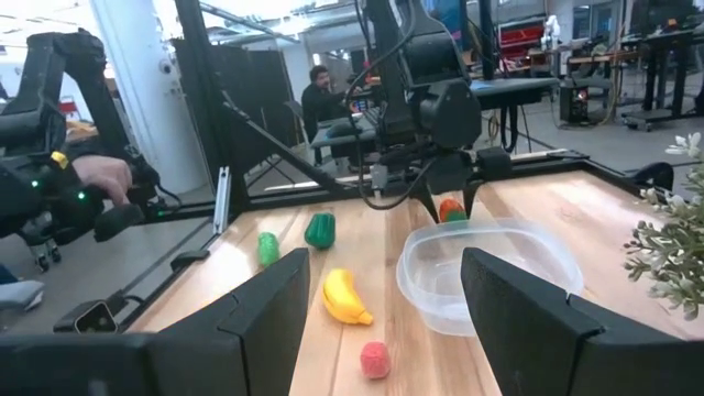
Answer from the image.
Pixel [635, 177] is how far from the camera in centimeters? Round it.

It's 57 cm away.

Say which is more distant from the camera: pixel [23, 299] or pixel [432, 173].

Pixel [23, 299] is further away.

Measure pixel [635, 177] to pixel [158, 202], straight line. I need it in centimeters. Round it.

About 95 cm apart.

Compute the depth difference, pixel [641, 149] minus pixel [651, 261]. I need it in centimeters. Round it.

Approximately 302 cm.

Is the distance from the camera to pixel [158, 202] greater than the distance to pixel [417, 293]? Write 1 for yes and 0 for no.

1

